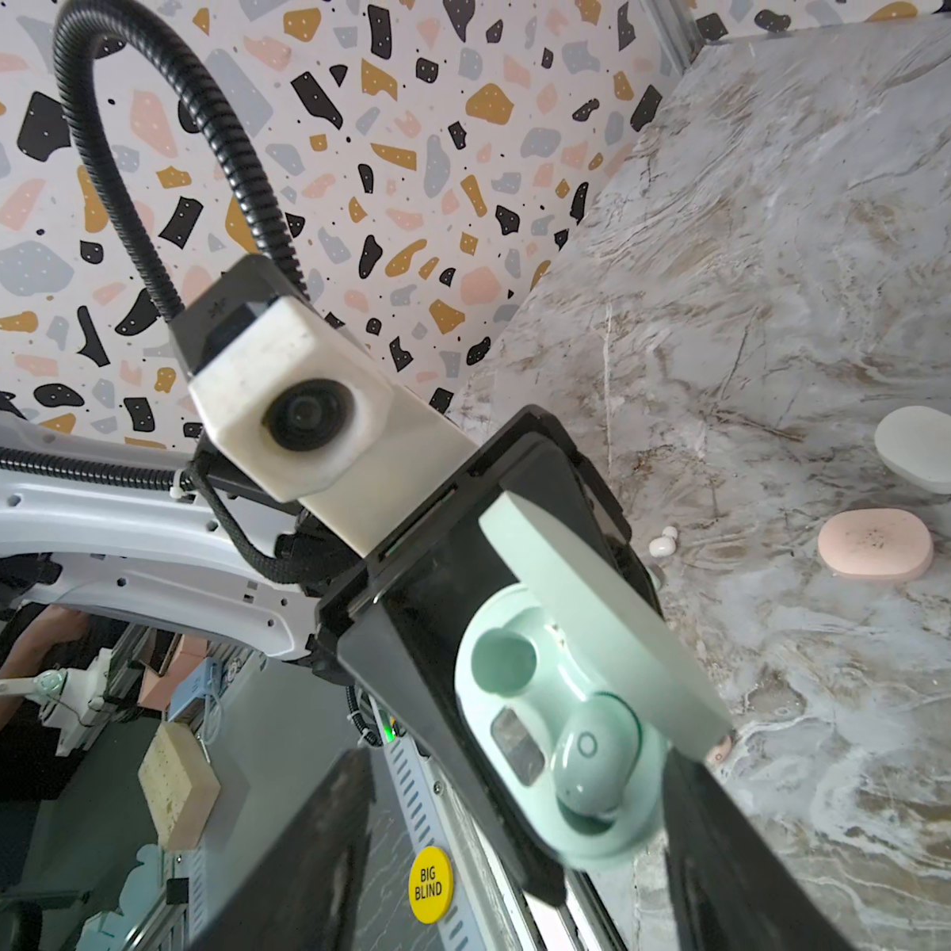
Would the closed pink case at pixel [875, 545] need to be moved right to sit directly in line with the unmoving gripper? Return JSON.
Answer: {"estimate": false}
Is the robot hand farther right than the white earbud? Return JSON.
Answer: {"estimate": false}
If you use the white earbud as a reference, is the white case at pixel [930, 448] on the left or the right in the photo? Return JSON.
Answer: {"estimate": "right"}
